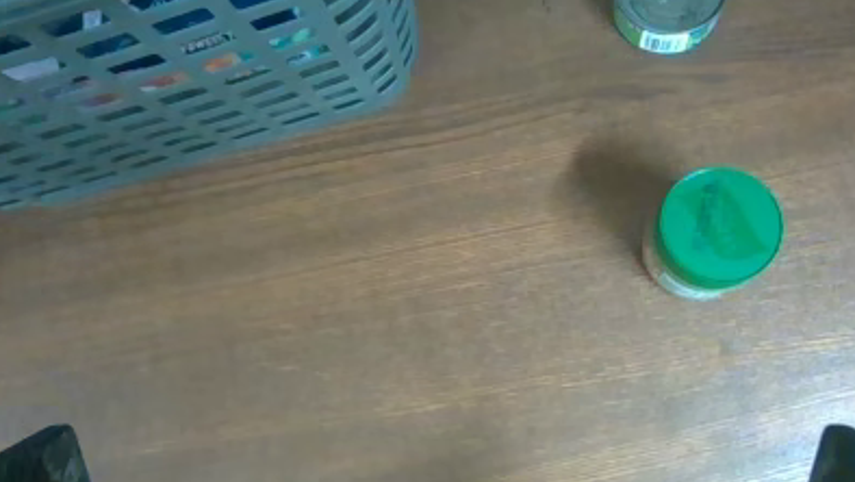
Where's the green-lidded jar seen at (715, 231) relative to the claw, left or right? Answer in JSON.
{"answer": "right"}
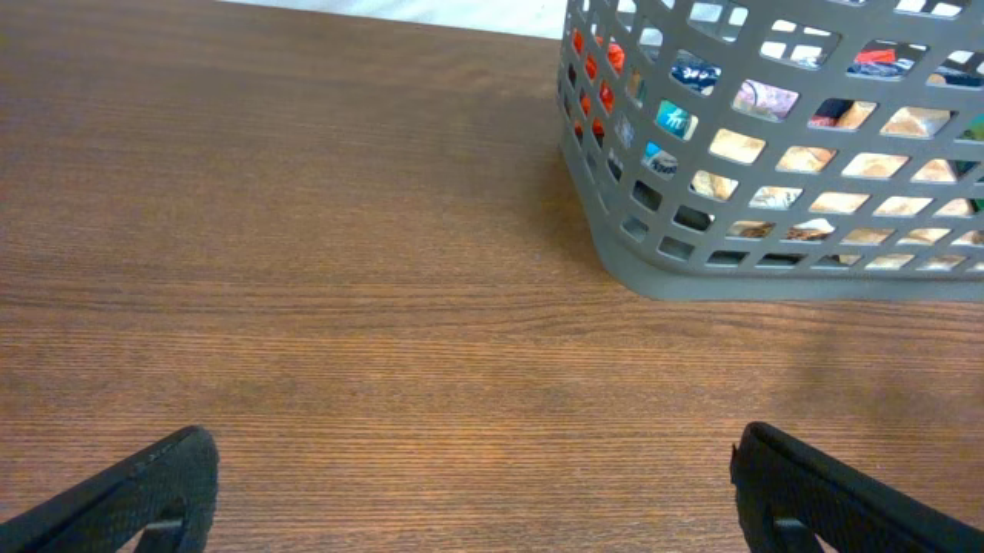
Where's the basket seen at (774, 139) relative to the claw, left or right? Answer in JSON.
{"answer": "right"}
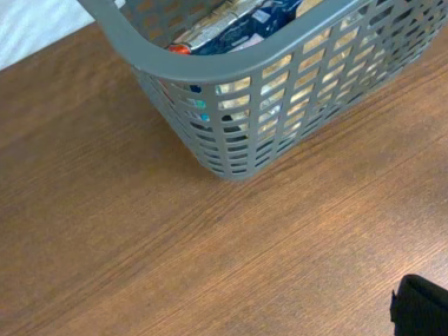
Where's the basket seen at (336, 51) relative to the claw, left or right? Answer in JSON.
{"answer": "right"}
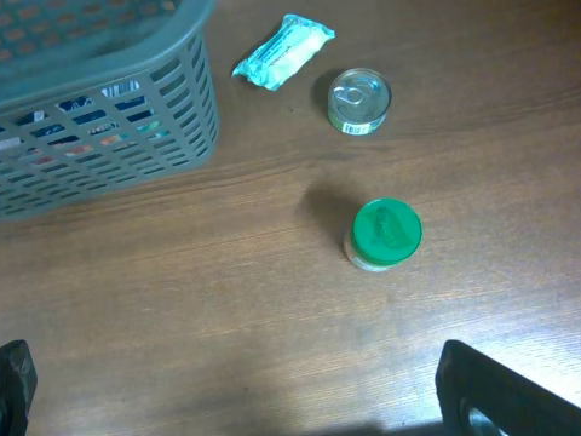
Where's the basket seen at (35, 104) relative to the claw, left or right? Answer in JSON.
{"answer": "left"}
